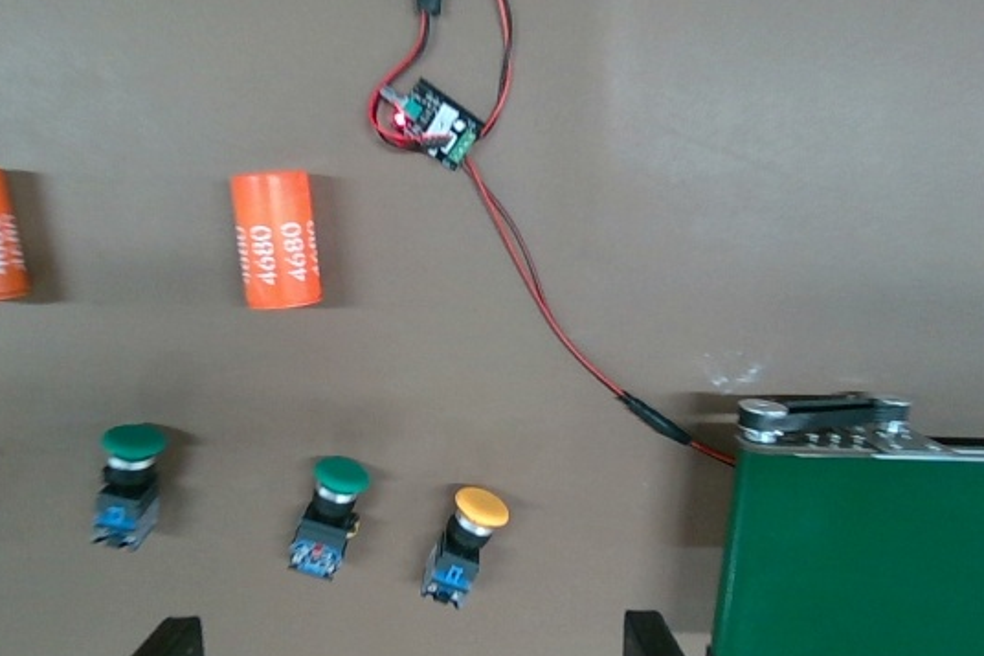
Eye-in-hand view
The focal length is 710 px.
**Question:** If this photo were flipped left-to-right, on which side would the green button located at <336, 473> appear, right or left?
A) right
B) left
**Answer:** A

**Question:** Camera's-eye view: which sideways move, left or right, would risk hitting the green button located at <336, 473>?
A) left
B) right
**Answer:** A

